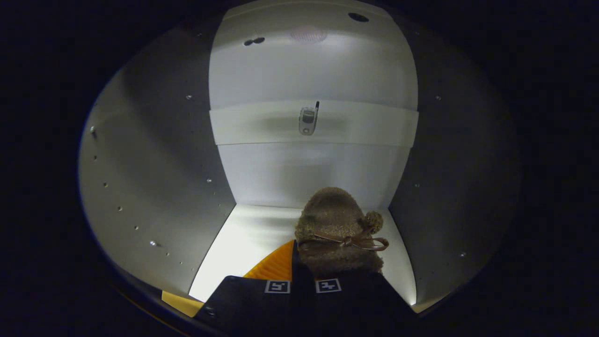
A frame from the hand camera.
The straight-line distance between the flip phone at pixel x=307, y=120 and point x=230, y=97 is 13 cm.
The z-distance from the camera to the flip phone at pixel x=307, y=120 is 21 cm.
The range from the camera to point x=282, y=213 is 30 cm.
